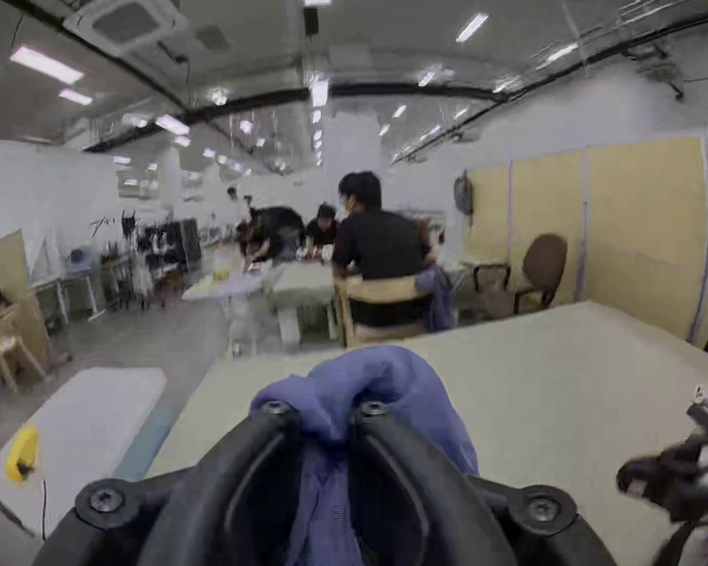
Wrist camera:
between the surface at [444, 370] and the surface at [128, 350] which is further from camera
The surface at [128, 350]
What is the distance between the camera and the surface at [470, 158]?
About 3.45 m
how far between the surface at [115, 390] and the surface at [309, 304]
About 1.59 m
Estimate depth: the surface at [115, 390].
About 0.61 m
If you measured straight from the surface at [212, 172] to the surface at [470, 158] with a ruler, what would you get?
About 6.51 m
Depth reading at the surface at [309, 304]?
About 2.14 m
